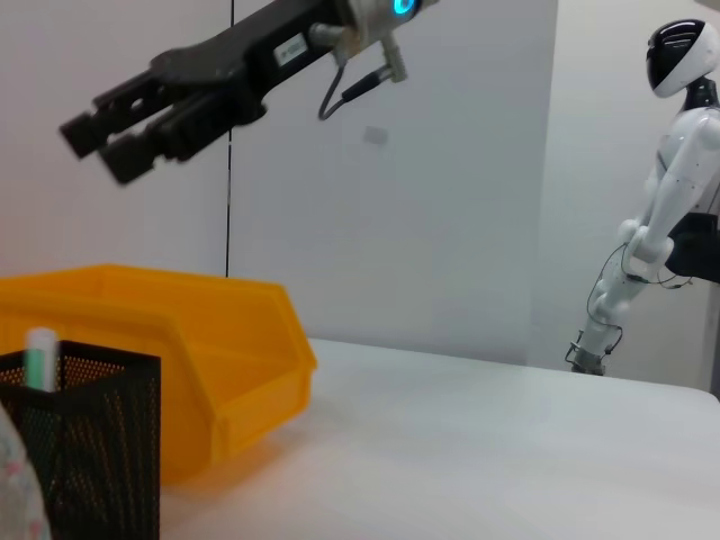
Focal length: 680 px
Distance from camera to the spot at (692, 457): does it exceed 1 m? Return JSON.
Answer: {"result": false}
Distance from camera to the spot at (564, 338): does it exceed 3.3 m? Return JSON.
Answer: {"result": false}
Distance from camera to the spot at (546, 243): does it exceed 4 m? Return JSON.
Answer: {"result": false}
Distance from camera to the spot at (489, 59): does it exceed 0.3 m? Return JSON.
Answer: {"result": true}
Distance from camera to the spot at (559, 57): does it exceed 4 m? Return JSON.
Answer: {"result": false}
